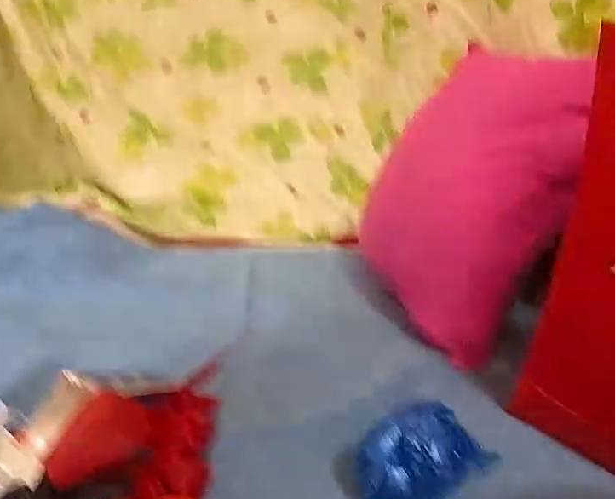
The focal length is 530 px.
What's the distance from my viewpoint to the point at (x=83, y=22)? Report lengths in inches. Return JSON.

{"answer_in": 38.1}

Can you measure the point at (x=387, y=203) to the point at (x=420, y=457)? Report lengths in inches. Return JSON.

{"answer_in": 15.3}

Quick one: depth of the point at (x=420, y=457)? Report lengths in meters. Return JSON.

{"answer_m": 0.297}

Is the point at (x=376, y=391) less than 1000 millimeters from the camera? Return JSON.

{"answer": true}

